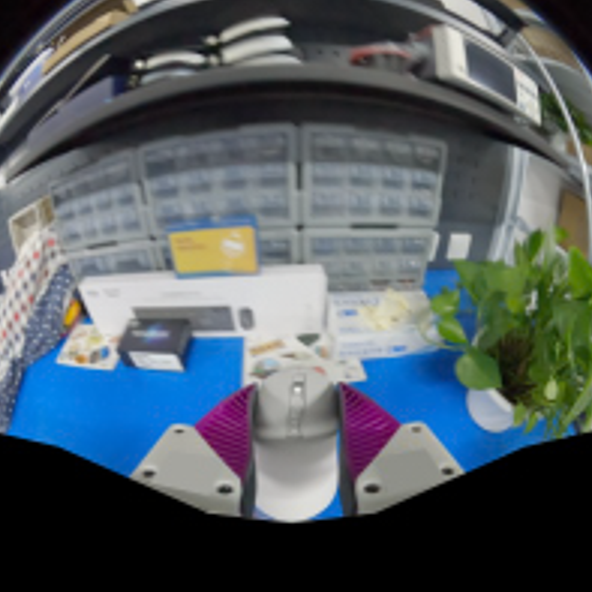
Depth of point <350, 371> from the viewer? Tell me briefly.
Roughly 44.3 centimetres.
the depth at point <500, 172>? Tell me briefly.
Depth: 53.4 centimetres.
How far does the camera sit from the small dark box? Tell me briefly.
Somewhere near 43.6 centimetres.
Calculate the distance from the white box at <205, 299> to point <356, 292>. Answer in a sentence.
My estimate is 29.3 centimetres.
